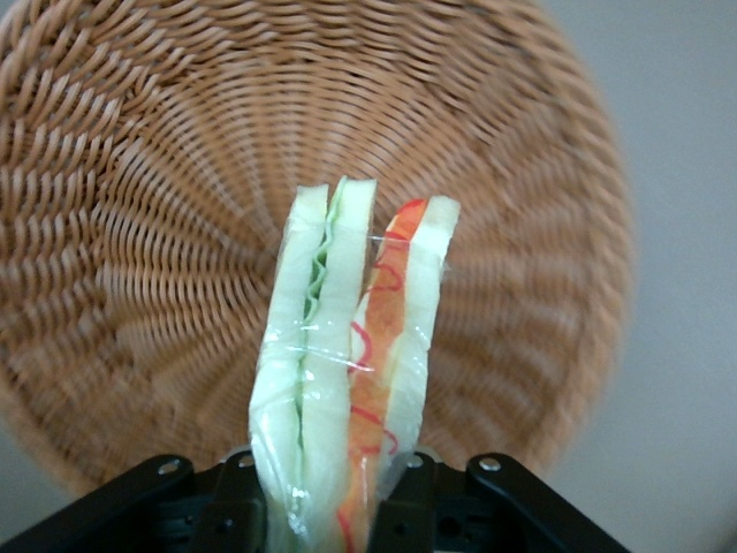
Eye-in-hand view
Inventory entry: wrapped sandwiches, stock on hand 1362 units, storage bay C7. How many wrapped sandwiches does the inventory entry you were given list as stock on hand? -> 1362 units
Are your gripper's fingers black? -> Yes, your gripper's fingers are black.
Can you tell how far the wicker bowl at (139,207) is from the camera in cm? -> 22.3 cm.
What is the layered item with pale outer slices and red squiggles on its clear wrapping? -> It is a sandwich in clear plastic wrap.
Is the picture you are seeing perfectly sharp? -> No, the picture is somewhat soft and blurry.
